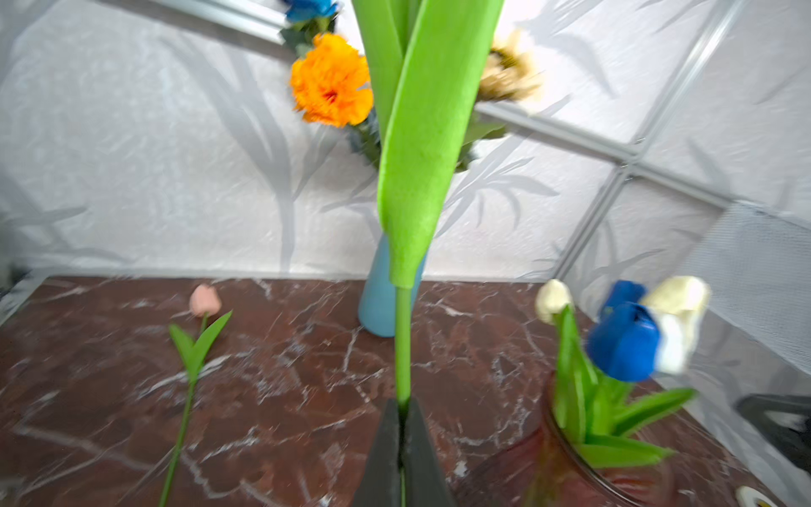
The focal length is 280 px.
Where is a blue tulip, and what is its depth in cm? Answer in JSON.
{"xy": [623, 340], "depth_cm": 15.4}
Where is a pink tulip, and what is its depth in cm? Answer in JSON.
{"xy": [204, 303], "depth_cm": 43.2}
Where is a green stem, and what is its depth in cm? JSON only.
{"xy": [404, 293], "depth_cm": 8.5}
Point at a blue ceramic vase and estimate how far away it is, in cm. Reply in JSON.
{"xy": [376, 310], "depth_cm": 49.0}
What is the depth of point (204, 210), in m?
0.496
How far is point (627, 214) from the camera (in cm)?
76.3
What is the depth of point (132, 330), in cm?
39.6
